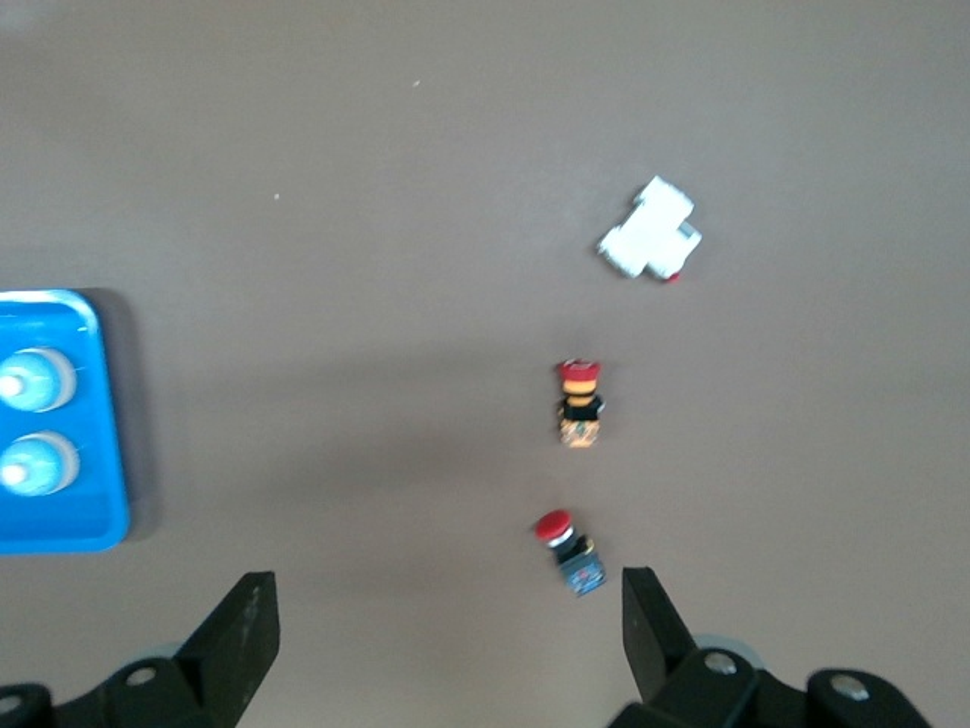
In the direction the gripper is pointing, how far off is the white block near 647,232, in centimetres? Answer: 36.2 centimetres
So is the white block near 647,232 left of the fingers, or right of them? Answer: right
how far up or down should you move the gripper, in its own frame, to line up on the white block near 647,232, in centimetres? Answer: up 13.5 centimetres
